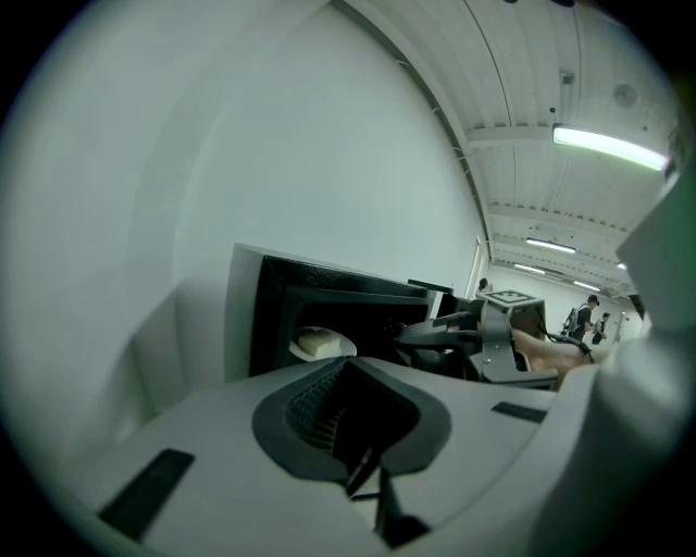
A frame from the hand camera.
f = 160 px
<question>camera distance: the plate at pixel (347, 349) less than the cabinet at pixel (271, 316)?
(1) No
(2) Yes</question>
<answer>1</answer>
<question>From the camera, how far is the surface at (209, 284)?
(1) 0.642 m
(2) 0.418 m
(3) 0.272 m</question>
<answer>2</answer>
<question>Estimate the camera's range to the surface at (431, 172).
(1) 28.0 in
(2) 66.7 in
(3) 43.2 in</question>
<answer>3</answer>
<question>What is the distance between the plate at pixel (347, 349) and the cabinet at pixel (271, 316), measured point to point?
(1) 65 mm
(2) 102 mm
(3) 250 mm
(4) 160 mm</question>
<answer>3</answer>
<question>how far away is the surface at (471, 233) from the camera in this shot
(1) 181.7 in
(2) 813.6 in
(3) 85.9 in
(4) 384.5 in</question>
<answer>3</answer>
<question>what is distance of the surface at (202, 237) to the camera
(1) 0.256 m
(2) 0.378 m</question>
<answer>2</answer>
